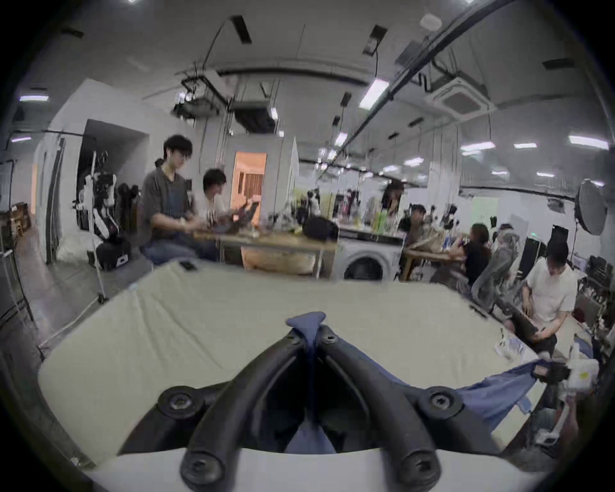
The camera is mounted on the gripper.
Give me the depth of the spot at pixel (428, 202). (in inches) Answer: 232.7 in or so.
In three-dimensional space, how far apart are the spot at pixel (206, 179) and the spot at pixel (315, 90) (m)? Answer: 6.404 m
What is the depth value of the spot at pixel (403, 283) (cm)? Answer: Estimated at 118.0 cm.
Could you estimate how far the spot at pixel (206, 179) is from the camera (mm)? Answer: Its depth is about 1430 mm.
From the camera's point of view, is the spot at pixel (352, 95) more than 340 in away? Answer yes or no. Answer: no
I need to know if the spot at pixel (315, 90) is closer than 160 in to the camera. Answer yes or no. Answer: no
